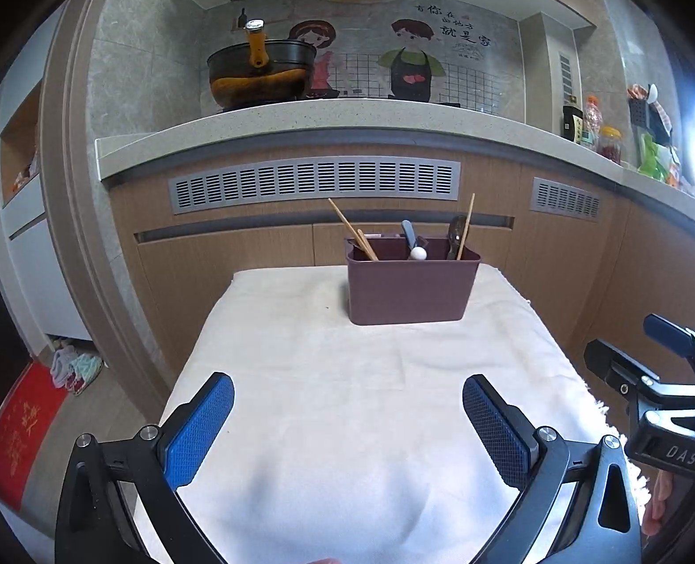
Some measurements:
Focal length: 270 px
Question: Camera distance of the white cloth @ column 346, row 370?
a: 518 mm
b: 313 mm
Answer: b

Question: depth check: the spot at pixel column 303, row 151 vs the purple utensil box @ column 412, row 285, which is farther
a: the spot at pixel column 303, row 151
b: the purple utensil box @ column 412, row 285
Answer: a

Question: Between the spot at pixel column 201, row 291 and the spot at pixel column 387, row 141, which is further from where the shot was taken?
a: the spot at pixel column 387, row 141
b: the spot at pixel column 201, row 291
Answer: b

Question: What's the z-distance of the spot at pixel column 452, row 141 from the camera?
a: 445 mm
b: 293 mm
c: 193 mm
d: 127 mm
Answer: a

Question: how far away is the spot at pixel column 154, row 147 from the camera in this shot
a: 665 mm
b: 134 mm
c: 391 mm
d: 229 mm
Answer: c

